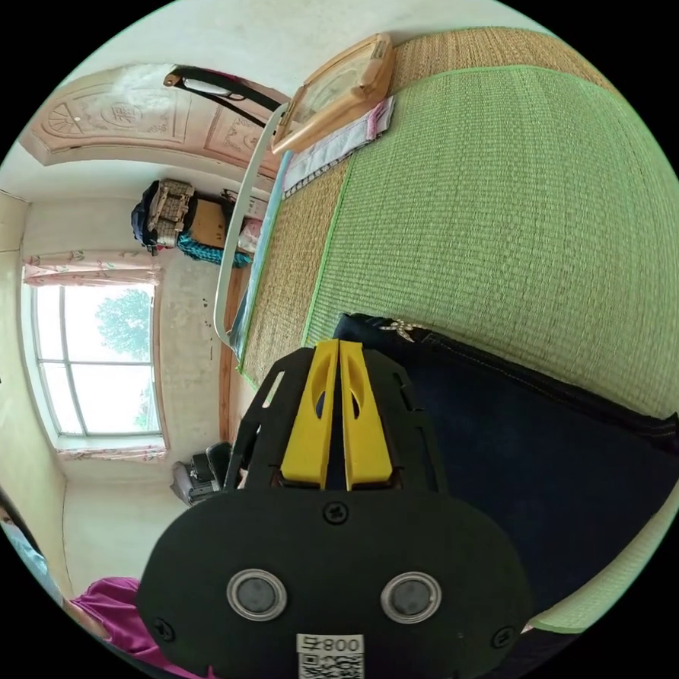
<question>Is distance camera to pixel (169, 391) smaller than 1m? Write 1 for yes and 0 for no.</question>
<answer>0</answer>
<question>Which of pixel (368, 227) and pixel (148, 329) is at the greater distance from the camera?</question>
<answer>Pixel (148, 329).</answer>
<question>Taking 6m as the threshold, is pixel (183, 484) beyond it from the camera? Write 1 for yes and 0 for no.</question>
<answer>0</answer>
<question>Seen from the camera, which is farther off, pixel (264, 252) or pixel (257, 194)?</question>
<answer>Pixel (257, 194).</answer>
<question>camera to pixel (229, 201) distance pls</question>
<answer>About 1.79m.</answer>
